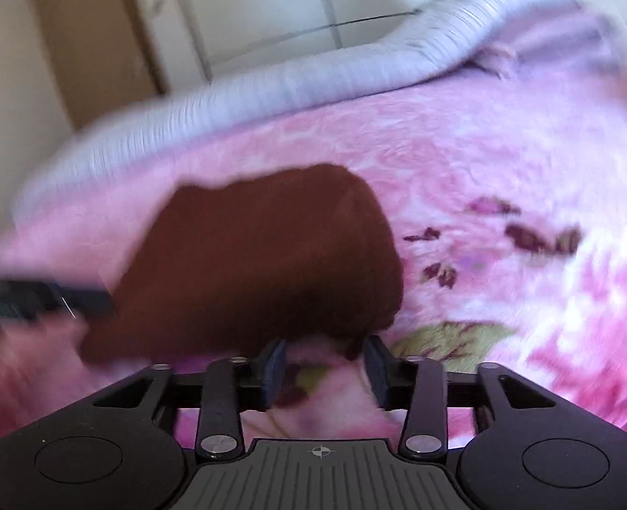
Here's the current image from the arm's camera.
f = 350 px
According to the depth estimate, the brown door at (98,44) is 168.7cm from the camera.
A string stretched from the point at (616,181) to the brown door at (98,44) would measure 266.9cm.
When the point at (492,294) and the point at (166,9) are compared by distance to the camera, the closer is the point at (492,294).
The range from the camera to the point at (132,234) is 37.2cm.
